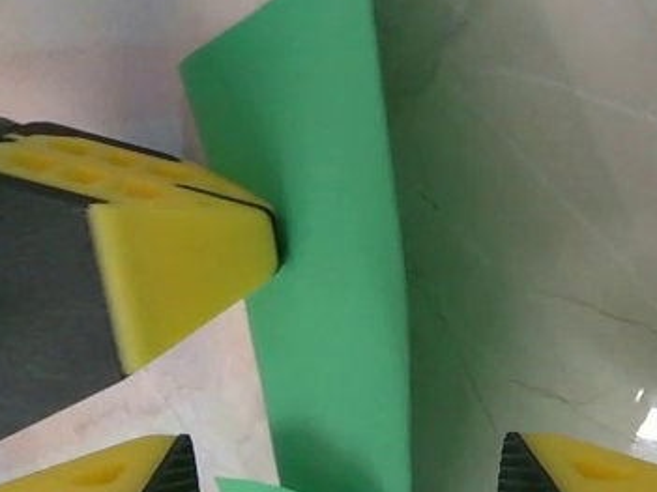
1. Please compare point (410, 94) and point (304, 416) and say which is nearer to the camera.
point (410, 94)
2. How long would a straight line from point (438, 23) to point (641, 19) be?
1.3 inches
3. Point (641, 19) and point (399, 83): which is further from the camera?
point (399, 83)
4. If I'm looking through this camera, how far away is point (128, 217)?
5.4 inches
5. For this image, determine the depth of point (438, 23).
4.5 inches
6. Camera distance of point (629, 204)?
3.9 inches
